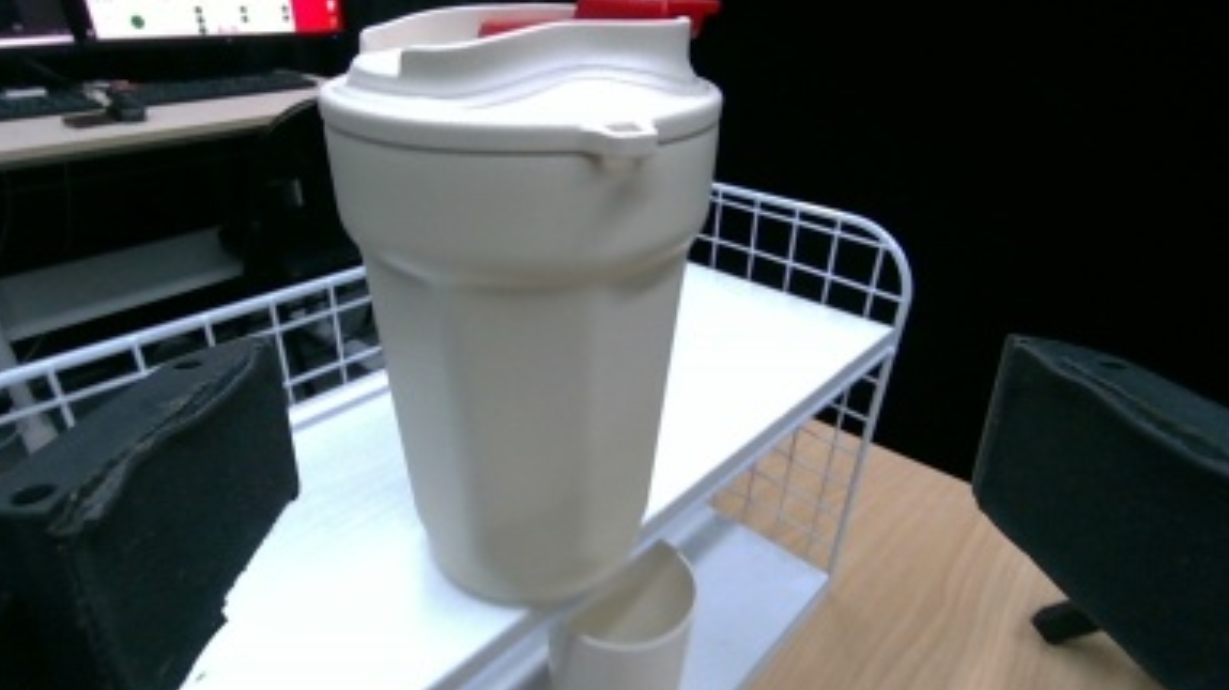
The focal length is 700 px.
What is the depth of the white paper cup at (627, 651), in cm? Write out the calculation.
Actual size: about 5.8 cm
Endpoints: (554, 637), (680, 661)
Size in pixels = sqrt((680 - 554)^2 + (661 - 637)^2) = 128 px
Distance = focal length * actual size / size in pixels = 700 * 5.8 / 128 = 31.7 cm
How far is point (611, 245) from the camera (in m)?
0.140
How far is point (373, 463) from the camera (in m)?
0.264
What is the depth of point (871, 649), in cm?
43.6
